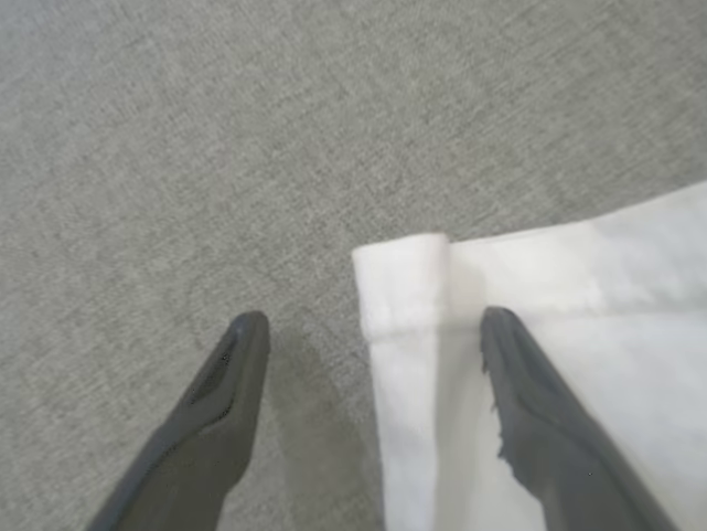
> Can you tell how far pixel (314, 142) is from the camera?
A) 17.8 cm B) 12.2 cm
B)
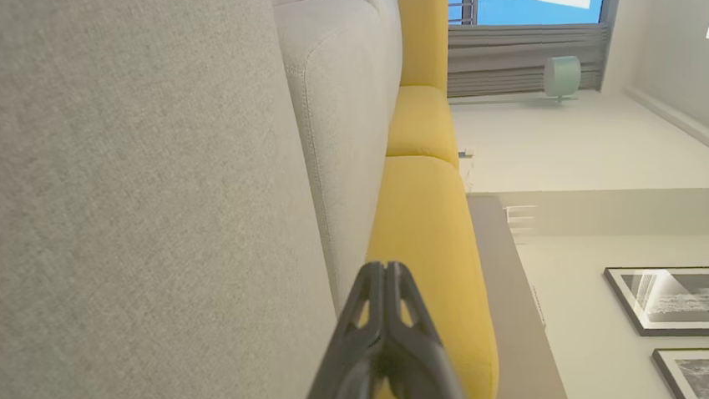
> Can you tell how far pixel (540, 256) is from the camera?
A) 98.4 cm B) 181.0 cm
B)
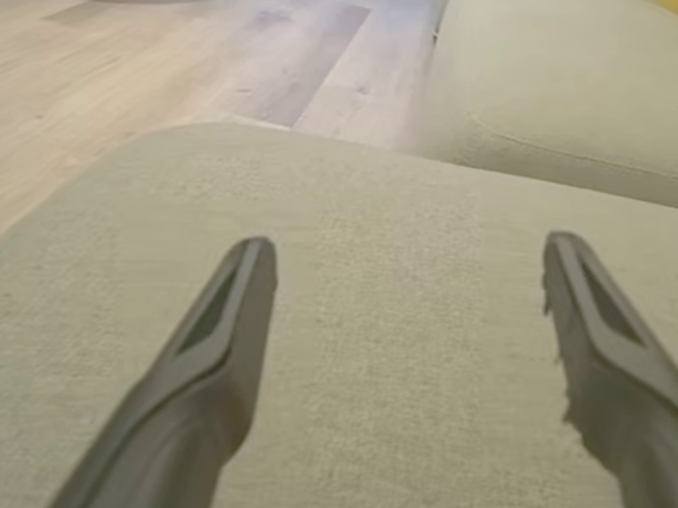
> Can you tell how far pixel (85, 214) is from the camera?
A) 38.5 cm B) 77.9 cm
A)
